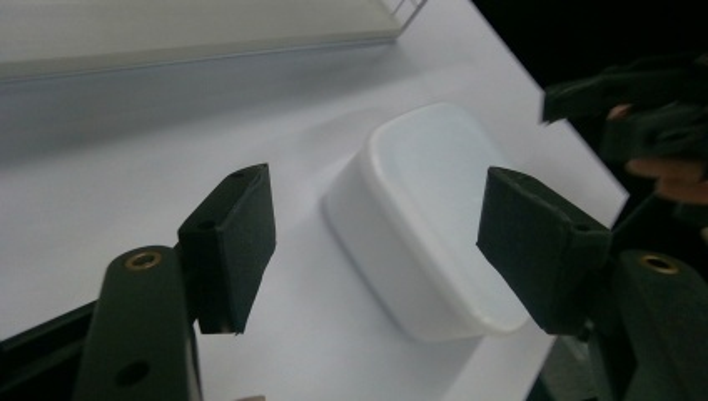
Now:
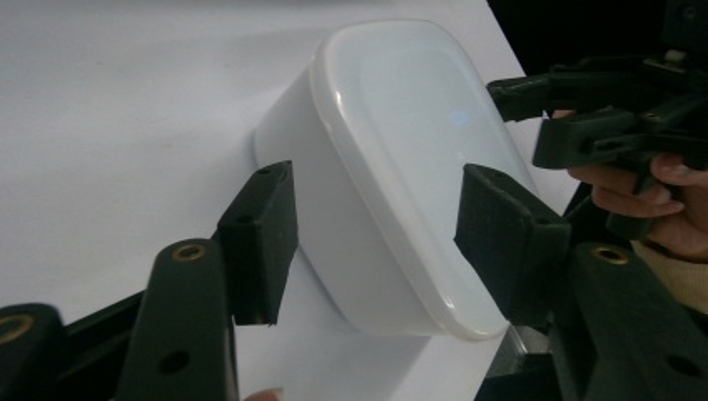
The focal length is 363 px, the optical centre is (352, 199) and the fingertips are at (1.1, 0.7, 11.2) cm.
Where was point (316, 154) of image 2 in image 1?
[363, 205]
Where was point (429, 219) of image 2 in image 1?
[448, 241]
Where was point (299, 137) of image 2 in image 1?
[353, 195]
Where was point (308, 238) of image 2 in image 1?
[365, 262]
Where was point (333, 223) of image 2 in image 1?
[383, 253]
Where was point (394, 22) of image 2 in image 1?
[425, 107]
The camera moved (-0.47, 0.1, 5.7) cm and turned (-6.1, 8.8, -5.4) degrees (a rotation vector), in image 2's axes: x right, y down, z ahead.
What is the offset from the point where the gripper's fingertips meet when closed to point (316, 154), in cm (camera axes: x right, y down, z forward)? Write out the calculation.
Same point in image 1: (363, 205)
Lens distortion: small, but the point shifts too little to triangulate reliably
Estimated depth ≈ 12.5 cm
Right of the camera = (x − centre x) × depth ÷ focal length = (316 − 352) × 12.5 ÷ 363 = -1.2 cm
Down from the camera = (y − centre y) × depth ÷ focal length = (154 − 199) × 12.5 ÷ 363 = -1.5 cm
From the fingertips = (right, down, depth) − fingertips = (-1.2, -1.5, 12.5) − (1.1, 0.7, 11.2) = (-2.3, -2.2, 1.3) cm
Between the fingers? no
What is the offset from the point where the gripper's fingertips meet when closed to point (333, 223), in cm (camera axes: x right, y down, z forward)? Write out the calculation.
Same point in image 1: (383, 253)
Lens distortion: small
With the camera's turn undone = (383, 253) rotated by (6.1, -8.8, 5.4) degrees = (324, 214)
Parallax in x = 324 − 333 = -9 px, too small to triangulate
Estimated depth ≈ 13.6 cm
Right of the camera = (x − centre x) × depth ÷ focal length = (333 − 352) × 13.6 ÷ 363 = -0.7 cm
Down from the camera = (y − centre y) × depth ÷ focal length = (223 − 199) × 13.6 ÷ 363 = 0.9 cm
From the fingertips = (right, down, depth) − fingertips = (-0.7, 0.9, 13.6) − (1.1, 0.7, 11.2) = (-1.8, 0.2, 2.4) cm
Between the fingers? no
